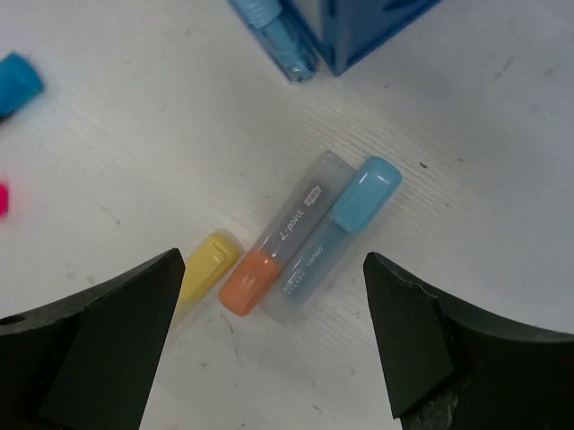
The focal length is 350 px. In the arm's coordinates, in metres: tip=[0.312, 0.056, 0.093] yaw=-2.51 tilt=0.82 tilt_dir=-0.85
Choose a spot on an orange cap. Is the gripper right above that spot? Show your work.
Orange cap: at (256, 273)
Going straight down, the gripper lands at: (287, 240)
Error right in the image ~ -0.019 m
Error up in the image ~ -0.021 m
Image right, in the arm's axes = (cos(yaw), sin(yaw)) = (cos(-2.51), sin(-2.51)) = (-0.807, -0.590)
Image up, in the arm's axes = (-sin(yaw), cos(yaw)) = (0.590, -0.807)
Move = error right * image right + error up * image up = -0.019 * (-0.807, -0.590) + (-0.021) * (0.590, -0.807) = (0.003, 0.028) m
Target = tip + move = (0.312, 0.056) + (0.003, 0.028) = (0.315, 0.084) m
Distance to move = sqrt(0.003**2 + 0.028**2) = 0.028 m
Lined up (within 0.02 m)? 0.028 >= 0.02, so no
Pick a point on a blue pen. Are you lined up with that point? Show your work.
Blue pen: at (378, 179)
Going straight down, the gripper lands at: (287, 240)
Error right in the image ~ 0.053 m
Error up in the image ~ 0.037 m
Image right, in the arm's axes = (cos(yaw), sin(yaw)) = (cos(-2.51), sin(-2.51)) = (-0.807, -0.590)
Image up, in the arm's axes = (-sin(yaw), cos(yaw)) = (0.590, -0.807)
Move = error right * image right + error up * image up = 0.053 * (-0.807, -0.590) + 0.037 * (0.590, -0.807) = (-0.021, -0.061) m
Target = tip + move = (0.312, 0.056) + (-0.021, -0.061) = (0.291, -0.005) m
Distance to move = sqrt((-0.021)**2 + (-0.061)**2) = 0.065 m
Lined up (within 0.02 m)? 0.065 >= 0.02, so no
